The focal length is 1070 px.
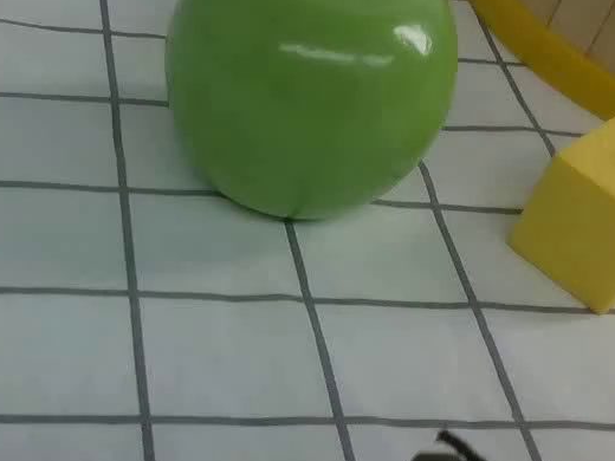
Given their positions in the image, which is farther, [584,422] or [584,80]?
[584,80]

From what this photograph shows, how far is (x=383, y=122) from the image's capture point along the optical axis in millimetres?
281

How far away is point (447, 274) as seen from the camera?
310 mm

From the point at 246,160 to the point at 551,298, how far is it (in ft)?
0.32

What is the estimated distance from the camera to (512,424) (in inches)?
10.84

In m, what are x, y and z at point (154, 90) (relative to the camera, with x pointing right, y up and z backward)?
(-0.049, 0.045, -0.339)

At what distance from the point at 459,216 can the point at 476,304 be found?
0.04 metres

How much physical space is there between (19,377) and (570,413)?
140mm

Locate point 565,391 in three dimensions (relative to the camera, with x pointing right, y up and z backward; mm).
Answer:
(66, -42, -288)

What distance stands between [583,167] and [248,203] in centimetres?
9.0

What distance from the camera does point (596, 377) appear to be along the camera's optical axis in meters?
0.29

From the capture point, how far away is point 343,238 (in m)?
0.31

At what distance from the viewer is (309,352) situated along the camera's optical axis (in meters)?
0.28

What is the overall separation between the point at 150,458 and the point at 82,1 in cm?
18.7

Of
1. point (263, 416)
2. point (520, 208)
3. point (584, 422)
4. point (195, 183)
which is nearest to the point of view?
point (263, 416)

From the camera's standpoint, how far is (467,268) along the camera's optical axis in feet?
1.03

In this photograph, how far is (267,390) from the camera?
0.860 feet

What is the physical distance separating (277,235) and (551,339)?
0.260ft

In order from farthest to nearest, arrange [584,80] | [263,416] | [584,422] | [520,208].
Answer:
[584,80]
[520,208]
[584,422]
[263,416]

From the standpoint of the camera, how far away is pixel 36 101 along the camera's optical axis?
32.0 cm

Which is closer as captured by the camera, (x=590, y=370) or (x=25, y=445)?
(x=25, y=445)

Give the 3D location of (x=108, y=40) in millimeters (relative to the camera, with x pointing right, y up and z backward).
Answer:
(-66, 63, -352)

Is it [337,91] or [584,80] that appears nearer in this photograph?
[337,91]
